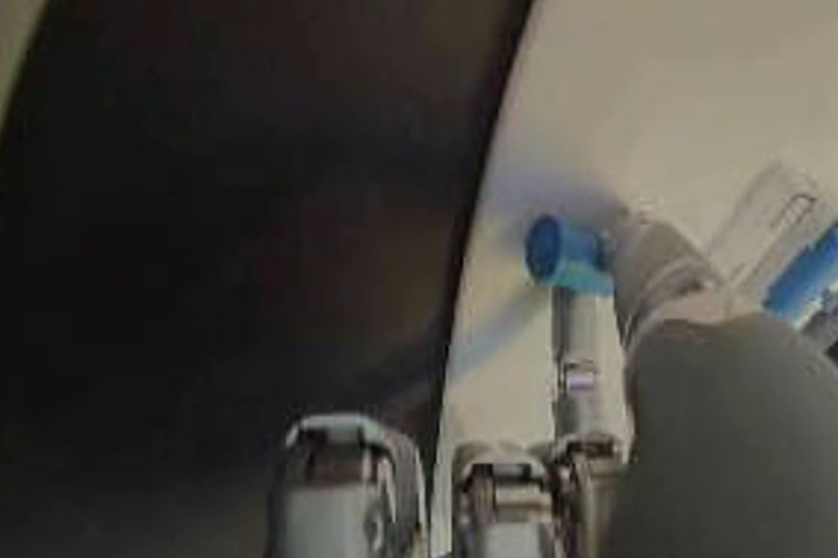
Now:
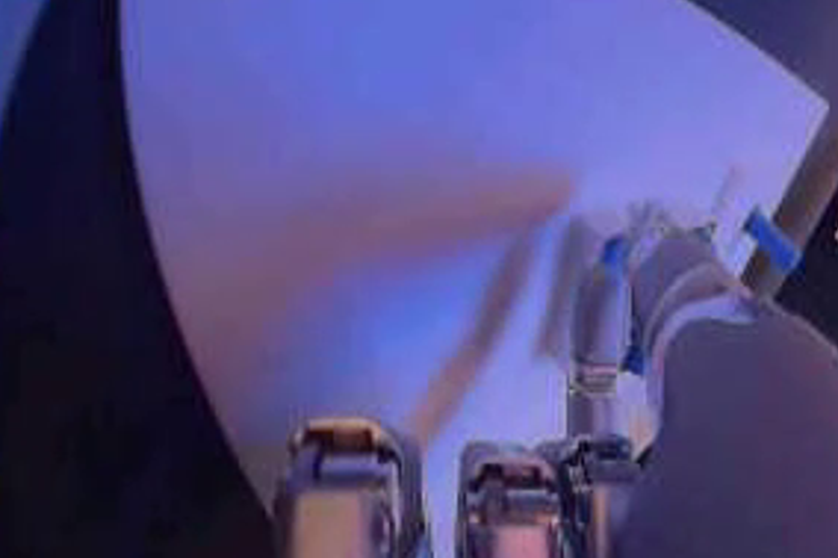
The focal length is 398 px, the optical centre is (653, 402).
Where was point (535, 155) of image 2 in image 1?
[784, 94]
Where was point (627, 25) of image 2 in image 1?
out of view
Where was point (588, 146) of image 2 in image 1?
[811, 110]
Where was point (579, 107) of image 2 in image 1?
[820, 78]
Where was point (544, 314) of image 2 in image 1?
[724, 228]
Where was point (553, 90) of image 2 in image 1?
[814, 54]
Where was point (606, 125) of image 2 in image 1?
[826, 101]
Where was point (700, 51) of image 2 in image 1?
out of view
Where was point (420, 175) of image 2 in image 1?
[728, 57]
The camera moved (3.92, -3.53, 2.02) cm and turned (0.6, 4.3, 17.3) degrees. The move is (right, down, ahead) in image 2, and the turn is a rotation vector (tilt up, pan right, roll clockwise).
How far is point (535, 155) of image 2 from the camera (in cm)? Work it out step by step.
In image 1: (784, 94)
Lens distortion: too large to triangulate
Depth by eye ≈ 9.3 cm
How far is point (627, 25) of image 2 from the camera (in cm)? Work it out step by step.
In image 1: out of view, so can't triangulate
Depth by eye ≈ 8.7 cm
